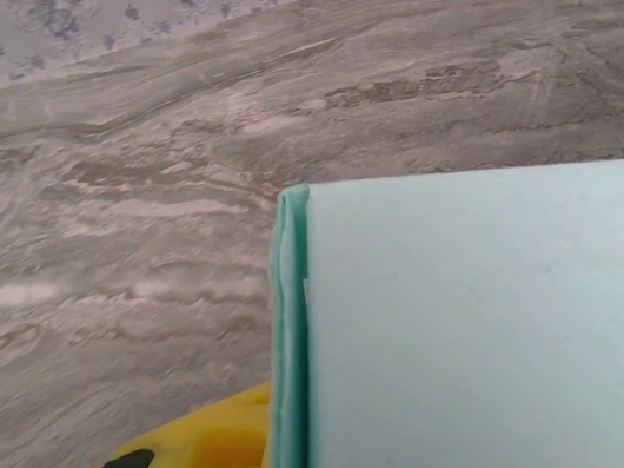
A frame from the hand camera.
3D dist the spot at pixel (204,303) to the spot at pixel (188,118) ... 0.152 metres
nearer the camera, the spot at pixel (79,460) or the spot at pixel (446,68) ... the spot at pixel (79,460)
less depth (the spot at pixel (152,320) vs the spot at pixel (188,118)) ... the spot at pixel (152,320)
